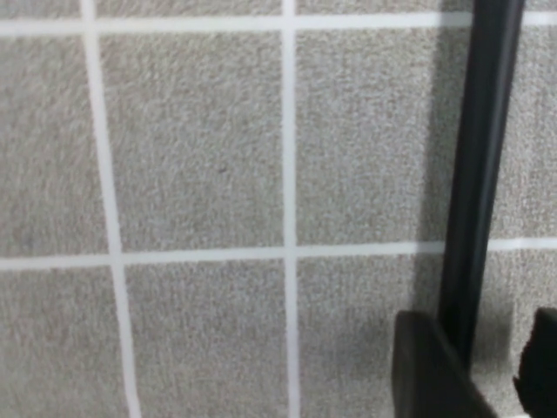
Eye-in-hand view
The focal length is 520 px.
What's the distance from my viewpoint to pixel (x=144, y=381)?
13.0 cm.
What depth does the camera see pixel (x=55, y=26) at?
10.7 cm.
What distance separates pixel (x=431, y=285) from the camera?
12.3 cm.
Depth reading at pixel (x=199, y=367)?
12.9 cm.
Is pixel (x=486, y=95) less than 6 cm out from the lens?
Nope.
